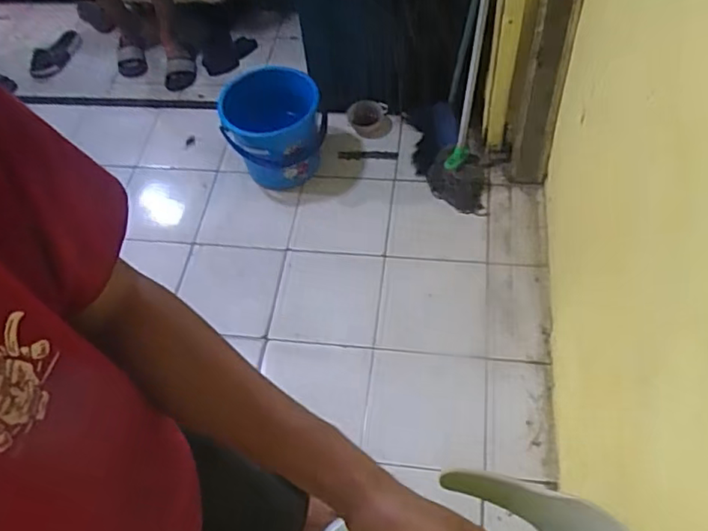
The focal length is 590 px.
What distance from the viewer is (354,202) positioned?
1760 mm

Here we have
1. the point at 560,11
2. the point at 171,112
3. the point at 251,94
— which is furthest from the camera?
the point at 171,112

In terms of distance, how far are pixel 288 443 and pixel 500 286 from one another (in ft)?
4.19

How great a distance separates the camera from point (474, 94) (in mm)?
1857

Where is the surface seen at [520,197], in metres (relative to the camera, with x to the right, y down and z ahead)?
(0.496, -0.202, 1.767)

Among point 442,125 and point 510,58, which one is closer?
point 510,58

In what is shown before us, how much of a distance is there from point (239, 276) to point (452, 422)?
72.2 cm

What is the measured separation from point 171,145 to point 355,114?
62.5 centimetres

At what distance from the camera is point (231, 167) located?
184.4 cm

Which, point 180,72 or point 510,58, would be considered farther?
point 180,72

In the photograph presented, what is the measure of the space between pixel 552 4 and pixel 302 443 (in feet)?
4.49

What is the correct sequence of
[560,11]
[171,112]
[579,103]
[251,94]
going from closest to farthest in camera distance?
[560,11] → [579,103] → [251,94] → [171,112]

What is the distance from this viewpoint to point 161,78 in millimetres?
2118

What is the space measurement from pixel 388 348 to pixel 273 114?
0.77 m

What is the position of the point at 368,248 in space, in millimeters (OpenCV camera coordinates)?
(41, -48, 1683)

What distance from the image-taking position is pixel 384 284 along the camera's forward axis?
164.5 cm

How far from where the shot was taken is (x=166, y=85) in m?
2.09

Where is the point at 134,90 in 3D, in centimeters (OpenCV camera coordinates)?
(-79.4, -63.2, 214.3)

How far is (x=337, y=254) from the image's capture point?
5.543ft

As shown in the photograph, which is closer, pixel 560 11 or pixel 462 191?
pixel 560 11

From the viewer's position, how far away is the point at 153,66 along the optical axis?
2.12 meters

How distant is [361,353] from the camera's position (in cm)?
154.9

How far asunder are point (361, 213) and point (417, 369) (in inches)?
19.42
